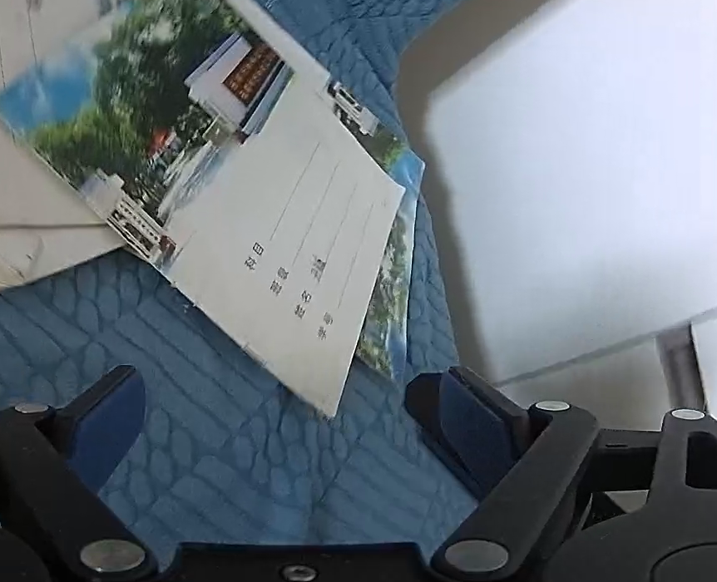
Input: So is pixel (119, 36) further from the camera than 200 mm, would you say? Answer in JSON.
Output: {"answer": true}
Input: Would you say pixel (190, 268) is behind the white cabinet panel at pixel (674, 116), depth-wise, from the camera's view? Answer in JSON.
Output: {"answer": false}
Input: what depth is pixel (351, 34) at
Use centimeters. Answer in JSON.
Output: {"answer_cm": 38.4}
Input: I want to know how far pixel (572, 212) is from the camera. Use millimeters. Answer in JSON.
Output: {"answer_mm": 431}
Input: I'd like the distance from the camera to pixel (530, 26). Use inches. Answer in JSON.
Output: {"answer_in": 17.9}
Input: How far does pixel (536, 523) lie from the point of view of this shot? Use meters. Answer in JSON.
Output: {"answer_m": 0.071}
